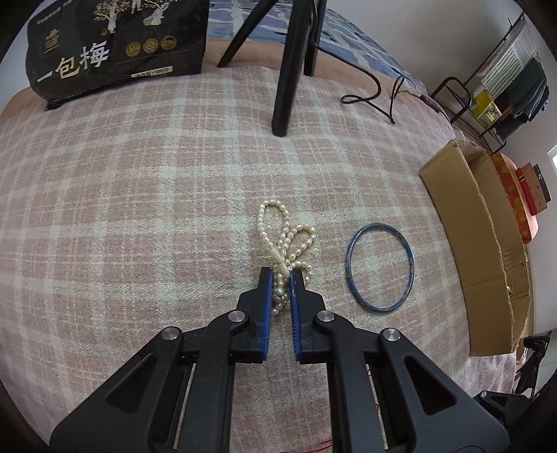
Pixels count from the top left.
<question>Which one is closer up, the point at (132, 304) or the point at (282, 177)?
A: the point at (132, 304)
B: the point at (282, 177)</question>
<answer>A</answer>
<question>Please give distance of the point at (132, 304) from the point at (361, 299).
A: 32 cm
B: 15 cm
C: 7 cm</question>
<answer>B</answer>
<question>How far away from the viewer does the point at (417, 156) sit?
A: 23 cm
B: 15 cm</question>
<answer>A</answer>
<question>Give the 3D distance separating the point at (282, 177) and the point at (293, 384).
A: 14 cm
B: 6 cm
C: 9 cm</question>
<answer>A</answer>
